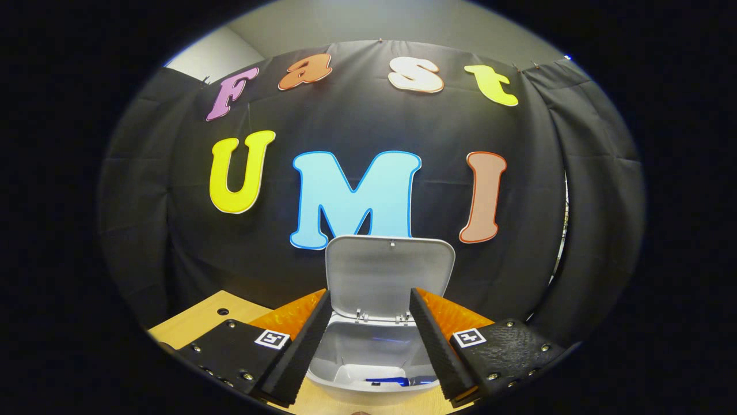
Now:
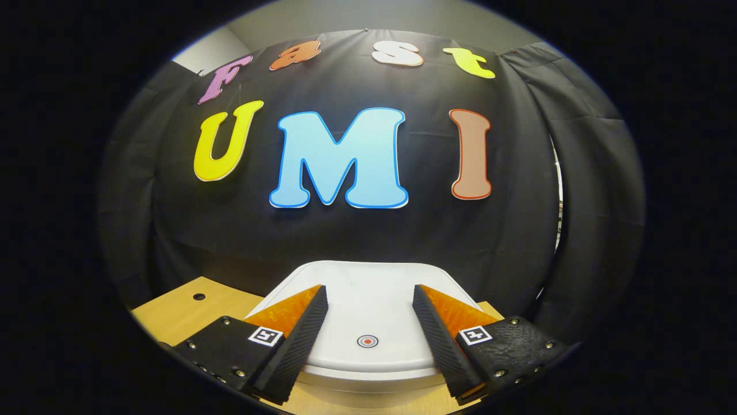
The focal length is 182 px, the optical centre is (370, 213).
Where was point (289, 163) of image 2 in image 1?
[307, 208]
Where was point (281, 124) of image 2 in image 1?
[296, 164]
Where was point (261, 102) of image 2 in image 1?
[273, 134]
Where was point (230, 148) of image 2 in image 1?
[245, 182]
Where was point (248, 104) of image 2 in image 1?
[259, 133]
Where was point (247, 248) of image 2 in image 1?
[270, 275]
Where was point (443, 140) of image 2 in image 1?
[457, 188]
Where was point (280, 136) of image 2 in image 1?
[296, 176]
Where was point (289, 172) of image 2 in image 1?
[307, 217]
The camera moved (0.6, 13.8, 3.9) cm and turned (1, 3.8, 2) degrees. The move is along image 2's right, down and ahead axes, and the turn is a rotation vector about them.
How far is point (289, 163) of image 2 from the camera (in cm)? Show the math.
Same point in image 1: (307, 208)
Lens distortion: too large to triangulate
Estimated depth ≈ 41.4 cm
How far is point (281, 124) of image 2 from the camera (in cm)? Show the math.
Same point in image 1: (296, 164)
Lens distortion: too large to triangulate
Estimated depth ≈ 40.8 cm
